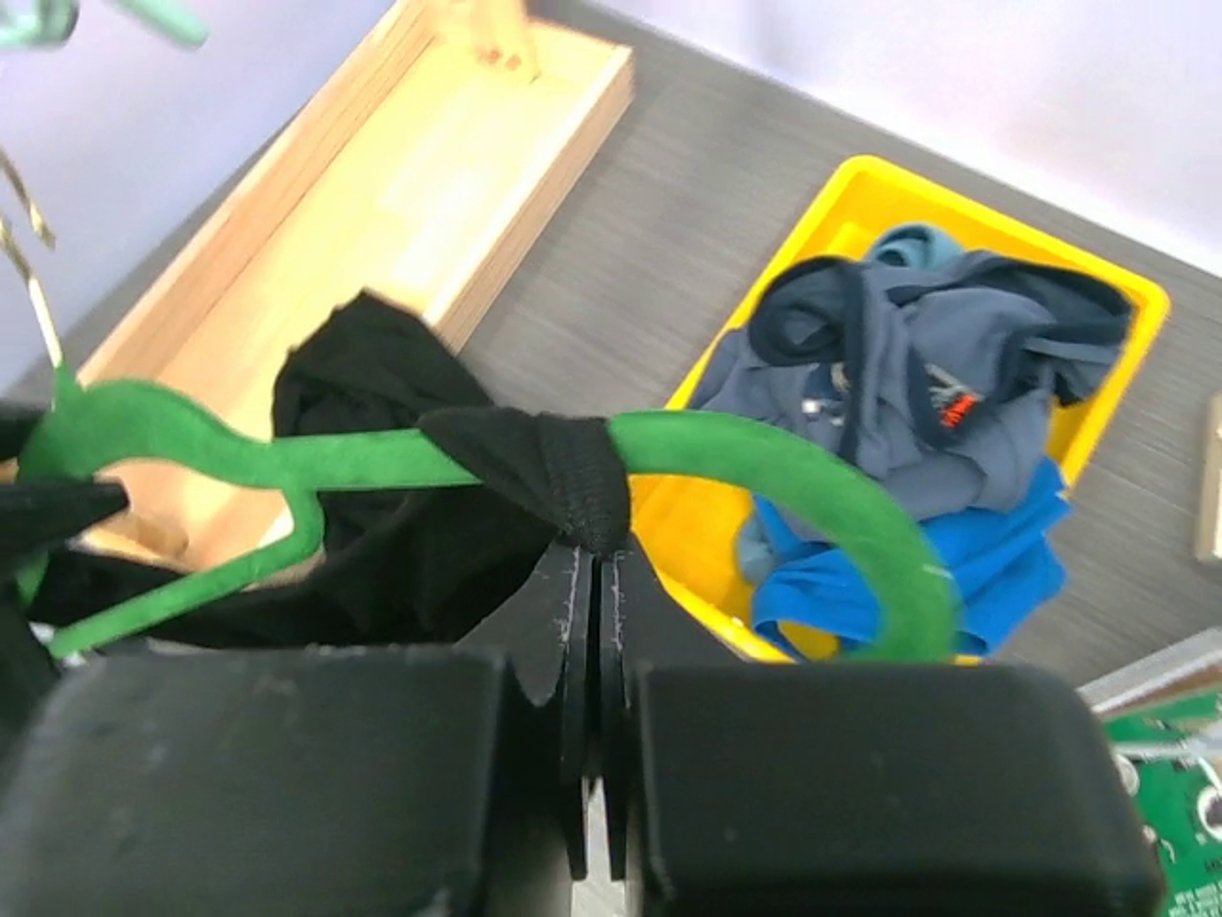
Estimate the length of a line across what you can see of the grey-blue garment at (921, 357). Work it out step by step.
Real size ≈ 17.9 cm
Endpoints: (774, 285), (1048, 420)
Apparent size = √((1048 − 774)² + (420 − 285)²) = 305 px
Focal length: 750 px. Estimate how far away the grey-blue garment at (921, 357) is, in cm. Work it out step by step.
Depth = focal length × real size ÷ apparent size = 750 × 17.9 ÷ 305 = 44.0 cm
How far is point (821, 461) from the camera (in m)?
0.149
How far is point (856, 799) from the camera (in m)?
0.031
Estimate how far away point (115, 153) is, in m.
0.629
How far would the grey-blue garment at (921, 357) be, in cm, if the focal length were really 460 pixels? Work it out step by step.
Depth = focal length × real size ÷ apparent size = 460 × 17.9 ÷ 305 = 27.0 cm
